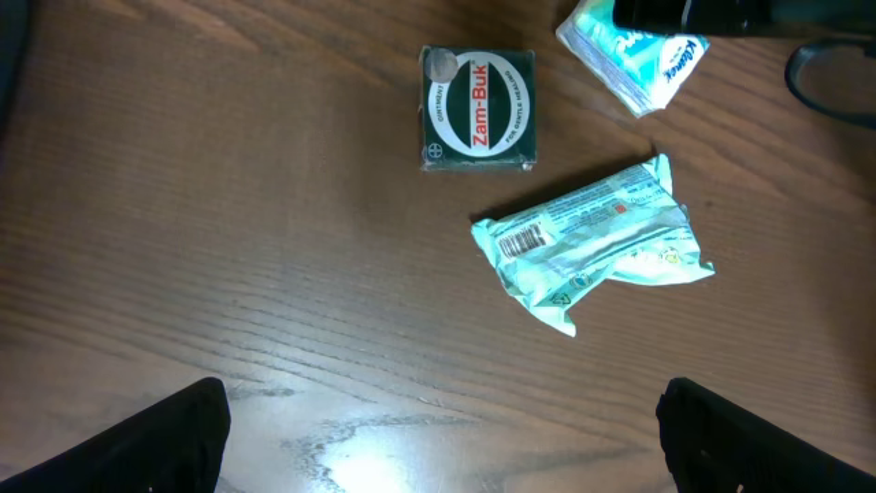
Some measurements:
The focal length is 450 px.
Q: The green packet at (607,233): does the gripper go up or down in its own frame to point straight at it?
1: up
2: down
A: 2
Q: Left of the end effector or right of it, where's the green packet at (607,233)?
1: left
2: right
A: 2
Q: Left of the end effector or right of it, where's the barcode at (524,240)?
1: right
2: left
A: 1
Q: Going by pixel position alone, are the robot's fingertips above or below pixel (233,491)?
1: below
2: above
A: 2
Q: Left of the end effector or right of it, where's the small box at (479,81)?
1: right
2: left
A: 1
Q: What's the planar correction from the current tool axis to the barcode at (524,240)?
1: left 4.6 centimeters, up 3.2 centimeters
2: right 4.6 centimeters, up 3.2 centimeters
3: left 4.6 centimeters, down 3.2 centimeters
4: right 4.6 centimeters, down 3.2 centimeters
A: 4
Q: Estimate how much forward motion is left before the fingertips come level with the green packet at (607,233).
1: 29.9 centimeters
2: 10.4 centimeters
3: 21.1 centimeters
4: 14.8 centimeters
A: 4
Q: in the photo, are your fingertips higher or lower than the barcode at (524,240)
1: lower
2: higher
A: 1
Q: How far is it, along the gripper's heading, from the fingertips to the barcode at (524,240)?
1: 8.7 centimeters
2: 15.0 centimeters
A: 2
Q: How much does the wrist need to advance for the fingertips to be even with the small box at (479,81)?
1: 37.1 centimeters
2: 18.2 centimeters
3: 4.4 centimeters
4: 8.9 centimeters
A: 2
